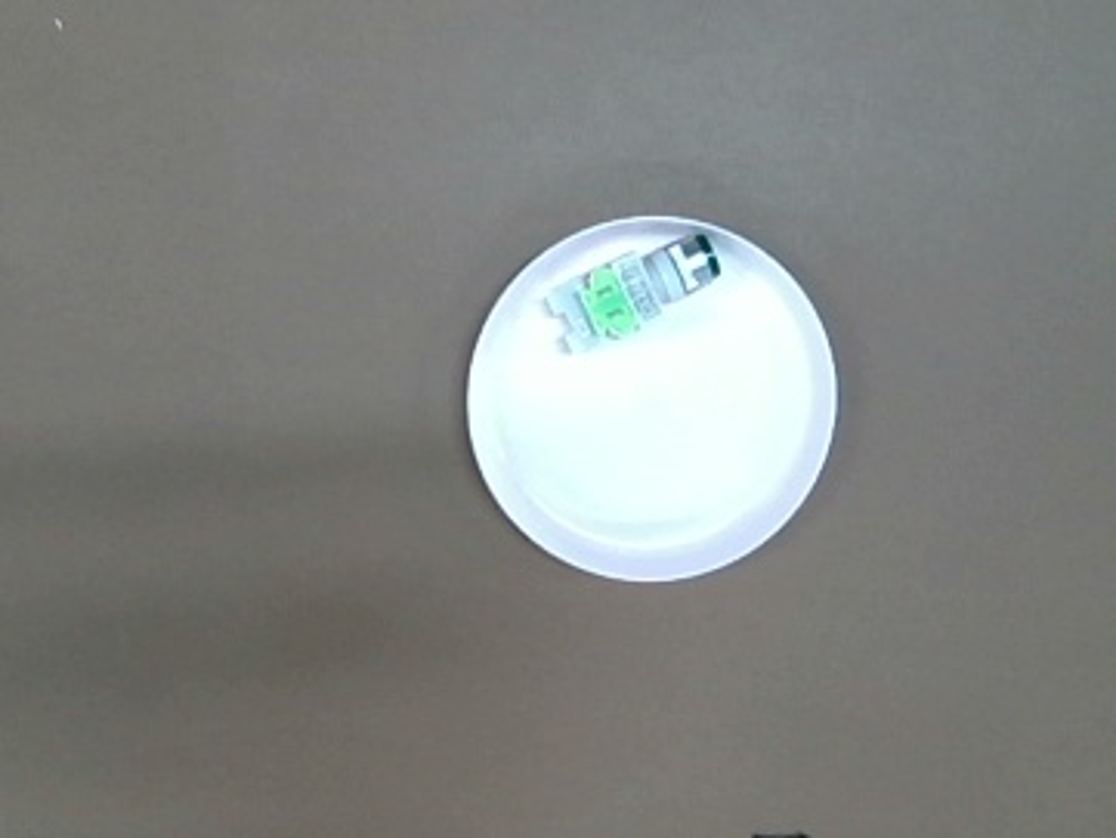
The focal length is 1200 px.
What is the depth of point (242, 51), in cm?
59.7
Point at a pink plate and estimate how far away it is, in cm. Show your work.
Location: (672, 465)
Edge pixels: (468, 400), (836, 400)
Apparent size = 836 - 468 = 368 px
True size ≈ 18.4 cm
Depth = focal length × true size / apparent size = 1200 × 18.4 / 368 = 60.0 cm
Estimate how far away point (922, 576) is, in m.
0.62
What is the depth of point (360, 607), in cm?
63.5
